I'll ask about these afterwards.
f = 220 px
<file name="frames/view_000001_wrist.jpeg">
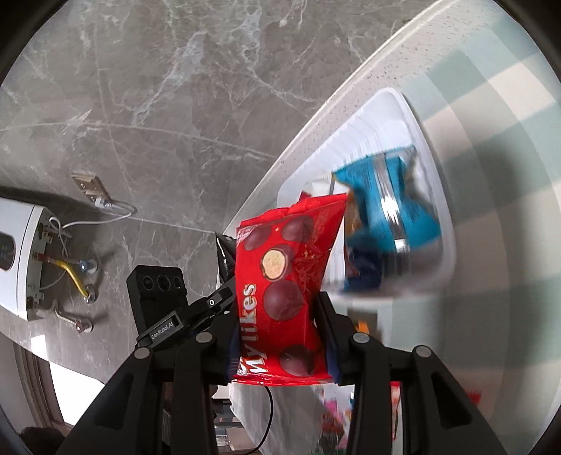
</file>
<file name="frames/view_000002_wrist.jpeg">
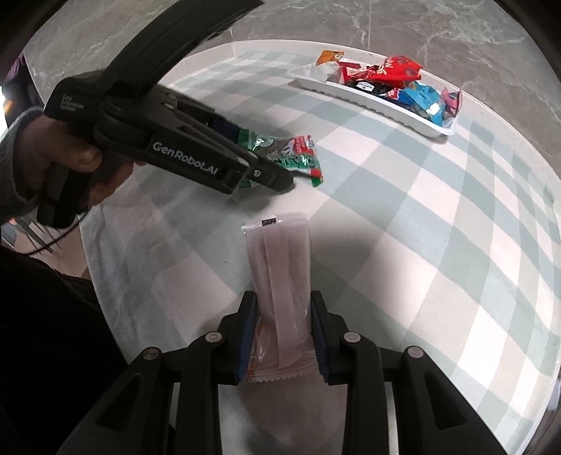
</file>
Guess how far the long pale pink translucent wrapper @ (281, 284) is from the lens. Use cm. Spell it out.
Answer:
eleven centimetres
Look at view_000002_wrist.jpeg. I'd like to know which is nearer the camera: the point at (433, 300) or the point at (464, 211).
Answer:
the point at (433, 300)
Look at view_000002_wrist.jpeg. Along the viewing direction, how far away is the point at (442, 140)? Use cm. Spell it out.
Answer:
twenty-one centimetres
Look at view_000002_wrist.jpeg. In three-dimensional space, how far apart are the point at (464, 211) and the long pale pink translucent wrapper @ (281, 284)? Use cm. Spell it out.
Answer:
nineteen centimetres
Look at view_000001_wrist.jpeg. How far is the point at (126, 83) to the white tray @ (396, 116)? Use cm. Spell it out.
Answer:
thirty-two centimetres
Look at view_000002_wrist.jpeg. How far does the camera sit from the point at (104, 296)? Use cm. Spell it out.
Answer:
fourteen centimetres
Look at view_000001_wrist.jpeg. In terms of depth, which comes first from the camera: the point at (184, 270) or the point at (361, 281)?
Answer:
the point at (361, 281)
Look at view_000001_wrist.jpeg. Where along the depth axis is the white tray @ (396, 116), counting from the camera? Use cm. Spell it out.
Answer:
seventeen centimetres
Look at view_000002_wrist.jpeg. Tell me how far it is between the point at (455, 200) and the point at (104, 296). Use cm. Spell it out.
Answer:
thirty-five centimetres
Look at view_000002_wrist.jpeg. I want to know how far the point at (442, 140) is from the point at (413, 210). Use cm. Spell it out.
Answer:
sixteen centimetres
